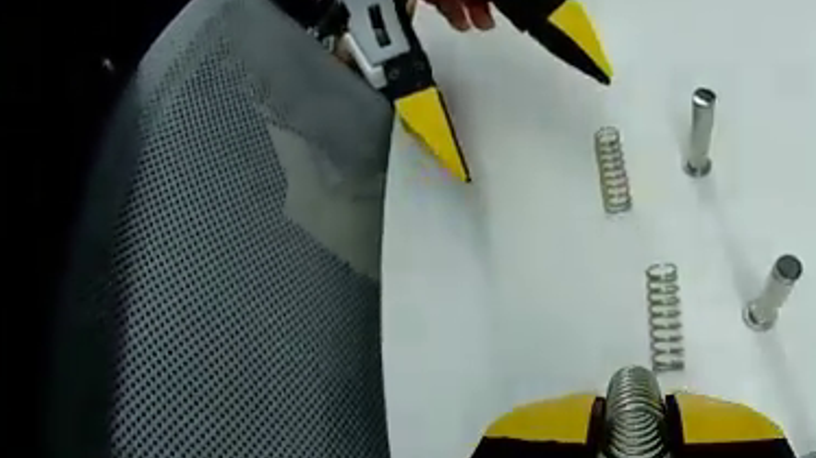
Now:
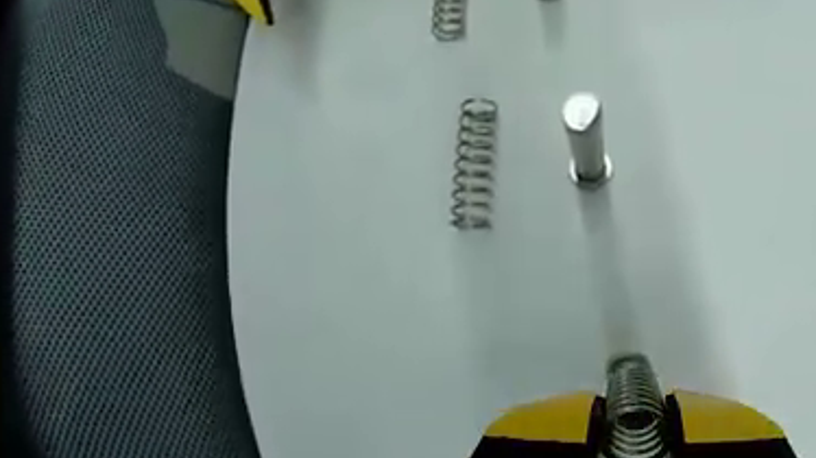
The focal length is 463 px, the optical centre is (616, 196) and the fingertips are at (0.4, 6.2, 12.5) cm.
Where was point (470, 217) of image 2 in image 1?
[668, 362]
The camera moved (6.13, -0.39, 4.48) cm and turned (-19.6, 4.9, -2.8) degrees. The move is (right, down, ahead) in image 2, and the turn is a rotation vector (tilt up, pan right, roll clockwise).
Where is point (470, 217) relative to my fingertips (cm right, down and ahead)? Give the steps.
Same point in image 1: (668, 362)
Lens distortion: small
With the camera's turn undone = (668, 362) rotated by (19.6, -4.9, 2.8) degrees = (622, 198)
Disparity in x = 622 - 470 = 152 px
Pixels from centre = 622 - 616 = 6 px
Depth = (focal length * move right - pixels from centre * move ahead) / disparity = (463 * 6.13 - 6 * 4.48) / 152 = (2838.19 - 26.88) / 152 = 2811.31 / 152 = 18.5 cm
Right of the camera: about -6.1 cm
Down from the camera: about 0.8 cm
Offset = (right, down, depth) - fingertips = (-6.1, 0.8, 18.5) - (0.4, 6.2, 12.5) = (-6.5, -5.4, 6.0) cm
Between the fingers? no
